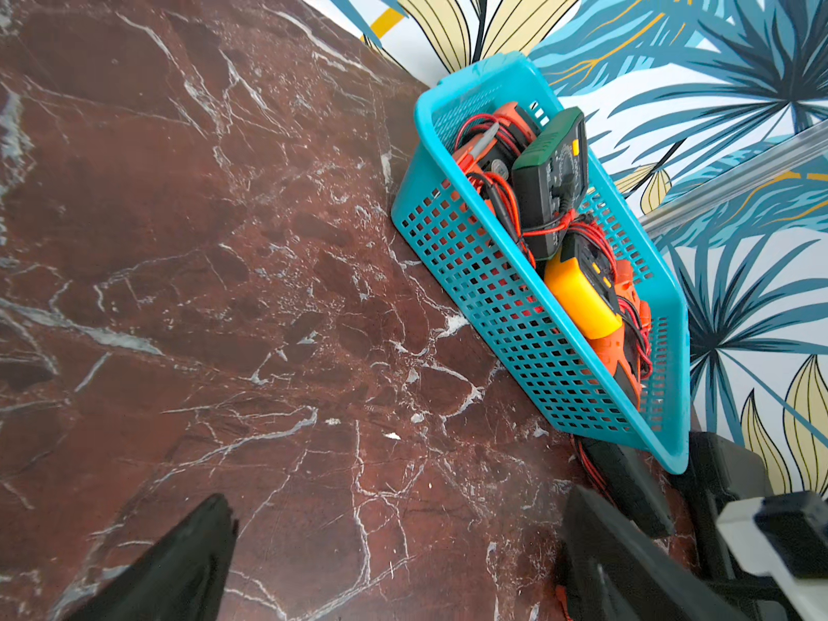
Question: how far left right up down to get on the dark green meter at <550, 177>
(in inches) No need to be exact. Return JSON. Positive means right and up.
Answer: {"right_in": 5, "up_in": 2}

Question: how much left or right till im lined up with the yellow meter at <582, 301>
(in inches) No need to be exact. Return JSON. Use signs: + is right.
Answer: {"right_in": 6}

Question: Along the approach direction, how far must the gripper still advance to reach the dark green meter at <550, 177>? (in inches) No need to be exact. Return JSON.
Answer: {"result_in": 9}

Question: The yellow meter at <582, 301>: still ahead of the fingertips after they advance 4 inches in the direction they face? Return JSON.
Answer: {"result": true}

